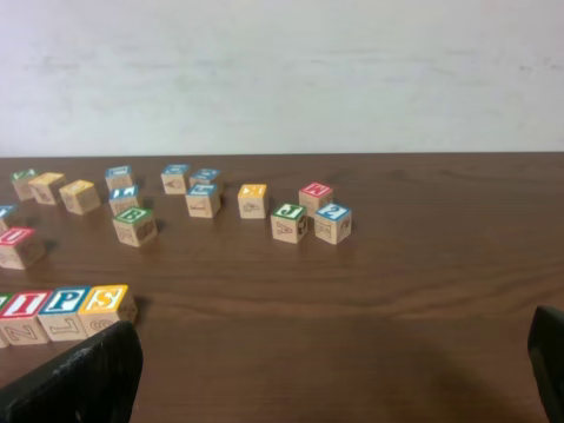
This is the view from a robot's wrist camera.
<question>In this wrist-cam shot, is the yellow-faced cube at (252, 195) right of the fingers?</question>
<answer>No</answer>
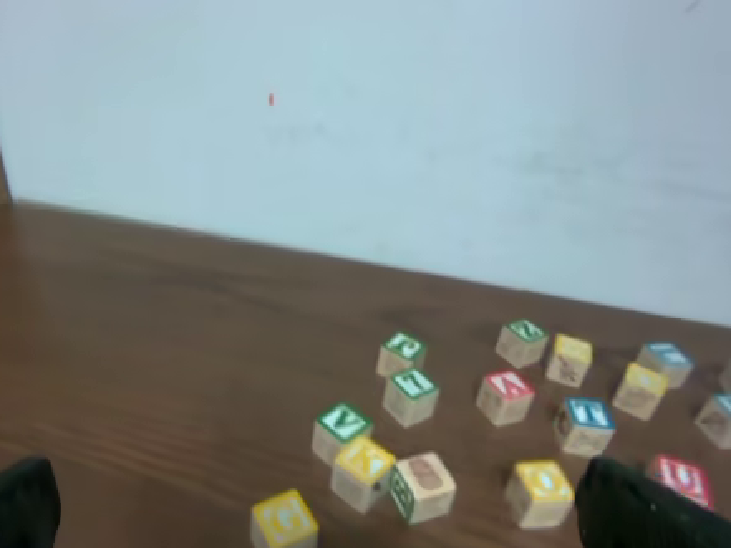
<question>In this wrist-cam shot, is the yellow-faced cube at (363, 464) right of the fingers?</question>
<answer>Yes</answer>
